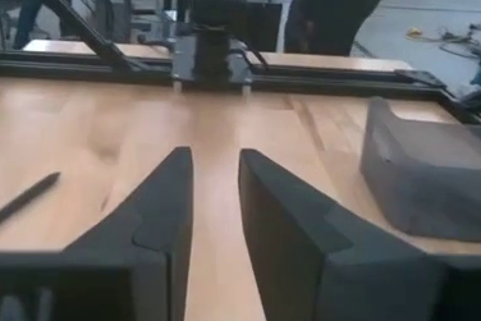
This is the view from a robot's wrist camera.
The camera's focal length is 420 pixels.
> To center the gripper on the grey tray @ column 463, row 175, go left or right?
right
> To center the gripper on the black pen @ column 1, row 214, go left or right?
left
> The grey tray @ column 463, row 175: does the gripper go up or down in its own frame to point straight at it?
down
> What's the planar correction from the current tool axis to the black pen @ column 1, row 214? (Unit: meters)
left: 0.175, then down: 0.172
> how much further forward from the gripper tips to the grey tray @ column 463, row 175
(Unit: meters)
0.210
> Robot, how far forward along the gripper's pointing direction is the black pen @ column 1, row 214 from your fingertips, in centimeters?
22.2
